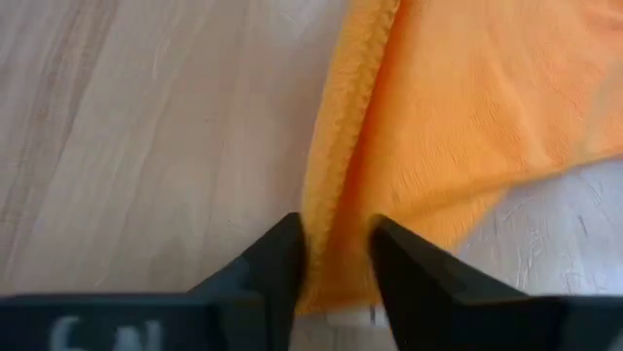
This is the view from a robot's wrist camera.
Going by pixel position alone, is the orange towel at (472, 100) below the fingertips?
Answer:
no
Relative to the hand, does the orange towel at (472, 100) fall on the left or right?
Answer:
right
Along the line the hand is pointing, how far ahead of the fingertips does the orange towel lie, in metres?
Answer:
0.061
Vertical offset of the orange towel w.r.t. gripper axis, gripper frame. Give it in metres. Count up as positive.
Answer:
+0.036
